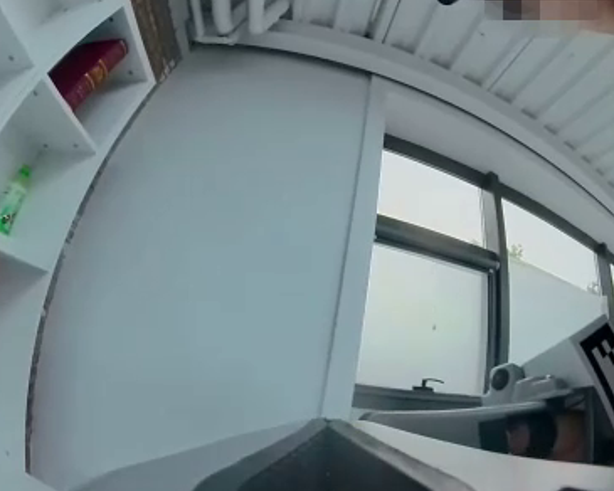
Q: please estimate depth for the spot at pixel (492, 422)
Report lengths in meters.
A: I'd say 0.09 m.
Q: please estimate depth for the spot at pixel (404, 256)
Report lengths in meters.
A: I'd say 1.27 m.
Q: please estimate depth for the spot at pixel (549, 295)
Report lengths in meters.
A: I'd say 1.34 m.
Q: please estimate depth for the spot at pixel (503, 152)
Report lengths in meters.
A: I'd say 1.39 m.
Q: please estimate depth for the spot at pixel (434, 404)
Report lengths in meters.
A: I'd say 0.96 m.
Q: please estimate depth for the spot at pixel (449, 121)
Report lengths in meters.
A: I'd say 1.36 m.
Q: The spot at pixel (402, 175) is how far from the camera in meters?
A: Estimated at 1.53 m.
